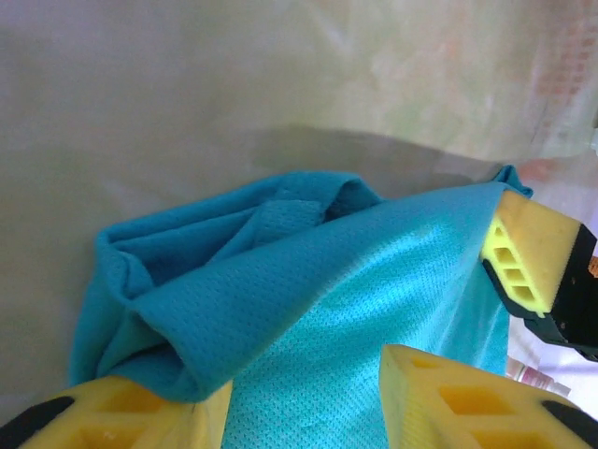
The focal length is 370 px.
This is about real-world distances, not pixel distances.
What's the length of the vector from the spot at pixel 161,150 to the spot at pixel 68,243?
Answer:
25 mm
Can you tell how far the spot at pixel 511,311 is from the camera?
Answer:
204 mm
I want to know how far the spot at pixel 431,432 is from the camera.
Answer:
61 mm
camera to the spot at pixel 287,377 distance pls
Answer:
104 mm
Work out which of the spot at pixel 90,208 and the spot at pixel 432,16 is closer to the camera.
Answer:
the spot at pixel 90,208
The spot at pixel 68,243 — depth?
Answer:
67 mm
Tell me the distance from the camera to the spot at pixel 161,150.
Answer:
74 mm
